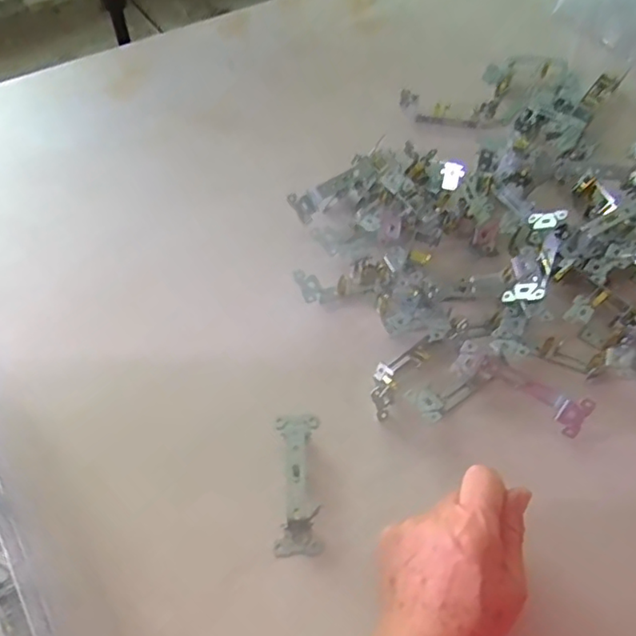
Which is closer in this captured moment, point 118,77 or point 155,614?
point 155,614

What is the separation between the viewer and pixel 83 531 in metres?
0.41

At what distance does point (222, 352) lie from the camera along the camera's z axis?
0.51 meters

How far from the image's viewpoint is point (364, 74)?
2.328 ft

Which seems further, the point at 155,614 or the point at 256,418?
the point at 256,418

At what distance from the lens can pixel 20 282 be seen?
21.21 inches

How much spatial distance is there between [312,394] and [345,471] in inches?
2.76

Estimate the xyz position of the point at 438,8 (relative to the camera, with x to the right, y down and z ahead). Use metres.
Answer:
(0.180, -0.463, 0.919)

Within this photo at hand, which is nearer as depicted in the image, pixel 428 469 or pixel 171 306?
pixel 428 469

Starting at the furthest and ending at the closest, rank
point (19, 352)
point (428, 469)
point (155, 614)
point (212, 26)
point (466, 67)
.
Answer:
1. point (466, 67)
2. point (212, 26)
3. point (19, 352)
4. point (428, 469)
5. point (155, 614)

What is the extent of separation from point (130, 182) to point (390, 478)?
39.6 centimetres

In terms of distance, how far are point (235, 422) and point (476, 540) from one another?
215mm

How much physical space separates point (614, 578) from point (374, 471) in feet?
0.59

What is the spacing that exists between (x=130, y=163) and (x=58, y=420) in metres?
0.29

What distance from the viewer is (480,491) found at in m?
0.36

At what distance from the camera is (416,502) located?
0.43 m

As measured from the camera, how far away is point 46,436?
17.95 inches

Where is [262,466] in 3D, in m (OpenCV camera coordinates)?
(-0.043, 0.114, 0.452)

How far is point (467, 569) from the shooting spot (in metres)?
0.33

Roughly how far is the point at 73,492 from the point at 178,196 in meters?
0.31

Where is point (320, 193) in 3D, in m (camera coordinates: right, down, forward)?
(0.002, -0.113, 0.551)

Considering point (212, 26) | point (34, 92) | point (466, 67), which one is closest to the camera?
point (34, 92)

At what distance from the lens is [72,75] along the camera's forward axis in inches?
27.46
